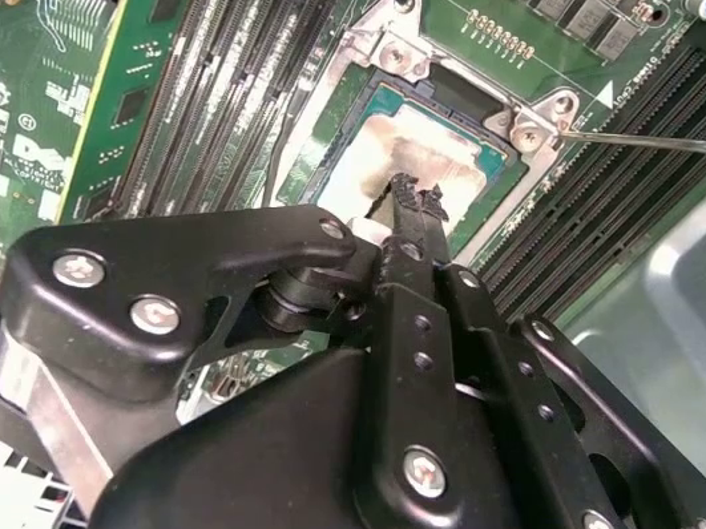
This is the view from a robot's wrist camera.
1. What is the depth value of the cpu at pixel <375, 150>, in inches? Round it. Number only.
6
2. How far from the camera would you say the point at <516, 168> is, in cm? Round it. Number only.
16
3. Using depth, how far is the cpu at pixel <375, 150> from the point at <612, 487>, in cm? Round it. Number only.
10
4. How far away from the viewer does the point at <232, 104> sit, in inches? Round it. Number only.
6
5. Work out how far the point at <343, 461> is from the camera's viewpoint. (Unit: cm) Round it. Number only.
7
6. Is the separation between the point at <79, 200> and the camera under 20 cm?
Yes
